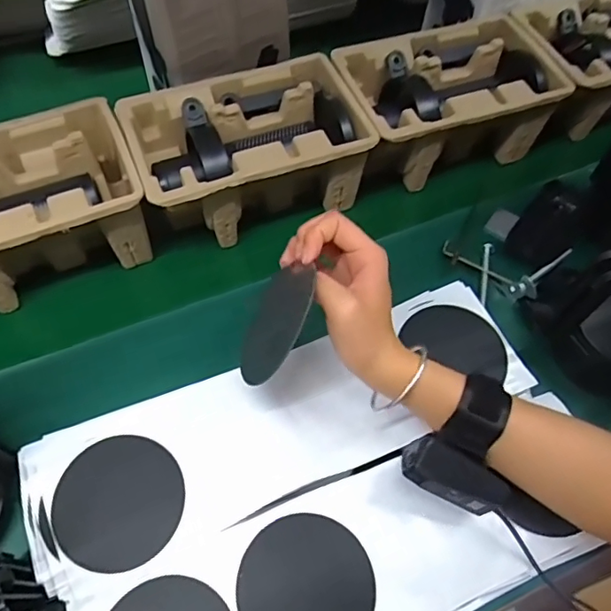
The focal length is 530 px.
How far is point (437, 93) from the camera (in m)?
0.553
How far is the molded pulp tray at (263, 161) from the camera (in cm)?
55.6
